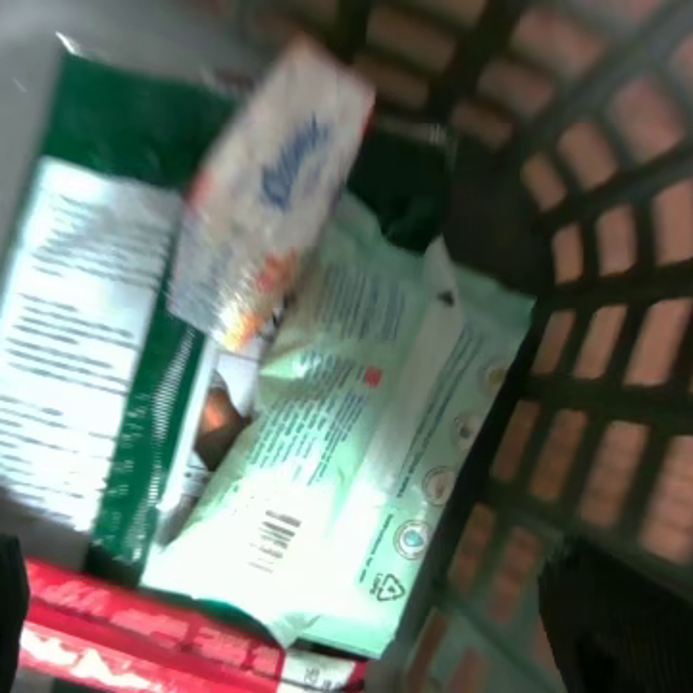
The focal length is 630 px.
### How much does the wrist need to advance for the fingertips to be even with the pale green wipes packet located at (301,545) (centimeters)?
7.1 cm forward.

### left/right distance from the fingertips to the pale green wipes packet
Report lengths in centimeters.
Close to 0.8 cm right.

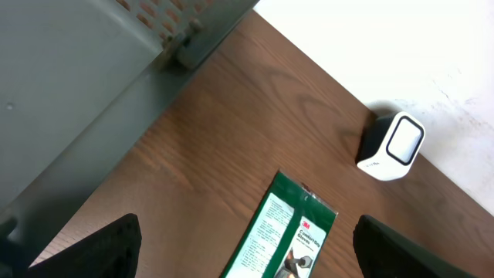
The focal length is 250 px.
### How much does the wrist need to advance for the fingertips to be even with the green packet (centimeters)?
22.2 cm forward.

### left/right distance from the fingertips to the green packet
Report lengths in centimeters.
Close to 5.6 cm right.

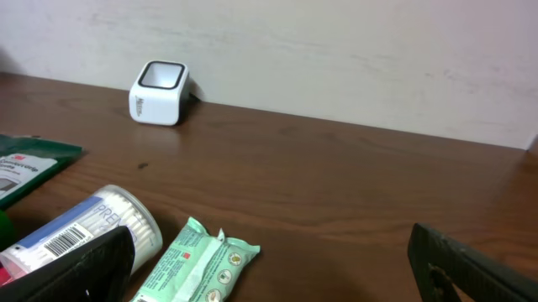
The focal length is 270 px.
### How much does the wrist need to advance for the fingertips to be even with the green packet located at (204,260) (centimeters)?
10.7 cm forward.

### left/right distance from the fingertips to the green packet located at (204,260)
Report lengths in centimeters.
Close to 5.6 cm left.

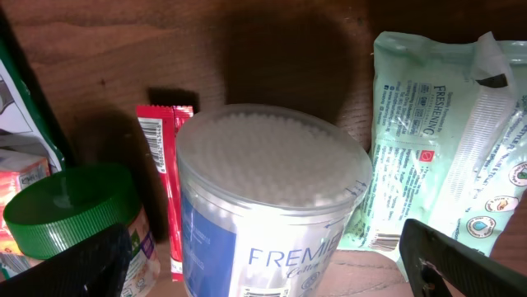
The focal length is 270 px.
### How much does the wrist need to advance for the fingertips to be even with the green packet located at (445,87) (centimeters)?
3.2 cm forward.

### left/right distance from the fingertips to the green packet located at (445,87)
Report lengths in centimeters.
Close to 7.2 cm right.

